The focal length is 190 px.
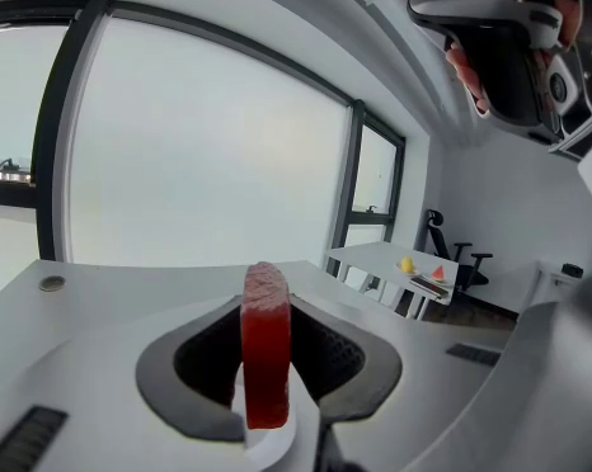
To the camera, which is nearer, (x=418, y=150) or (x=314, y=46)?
(x=314, y=46)

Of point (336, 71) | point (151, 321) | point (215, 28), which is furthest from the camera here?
point (336, 71)

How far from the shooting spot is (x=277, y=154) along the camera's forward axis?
3.269ft

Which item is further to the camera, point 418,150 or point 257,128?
point 418,150

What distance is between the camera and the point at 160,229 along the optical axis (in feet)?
2.392

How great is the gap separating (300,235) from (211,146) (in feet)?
2.585

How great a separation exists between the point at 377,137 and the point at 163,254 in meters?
1.812

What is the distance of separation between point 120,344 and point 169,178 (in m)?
0.689

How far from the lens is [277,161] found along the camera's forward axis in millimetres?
1012

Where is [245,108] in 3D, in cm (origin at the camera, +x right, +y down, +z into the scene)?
(-23.7, -63.6, 79.8)

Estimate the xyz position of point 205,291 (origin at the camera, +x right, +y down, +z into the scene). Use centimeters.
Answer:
(-22.2, 14.5, 44.6)

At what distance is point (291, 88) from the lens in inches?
36.11

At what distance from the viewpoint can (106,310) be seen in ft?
0.872

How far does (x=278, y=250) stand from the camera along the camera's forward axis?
1212mm

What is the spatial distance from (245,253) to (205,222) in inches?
11.88

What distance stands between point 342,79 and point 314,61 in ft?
0.764

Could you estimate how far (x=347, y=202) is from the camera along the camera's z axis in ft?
4.508

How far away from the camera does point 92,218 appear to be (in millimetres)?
523

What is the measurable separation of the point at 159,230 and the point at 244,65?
93.0 cm

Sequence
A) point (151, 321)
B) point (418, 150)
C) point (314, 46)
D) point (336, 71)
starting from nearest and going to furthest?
point (151, 321) → point (314, 46) → point (336, 71) → point (418, 150)

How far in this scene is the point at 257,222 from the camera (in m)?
1.049

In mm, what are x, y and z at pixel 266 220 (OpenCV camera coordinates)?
(-169, -89, 1080)

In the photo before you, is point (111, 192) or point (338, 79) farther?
point (338, 79)
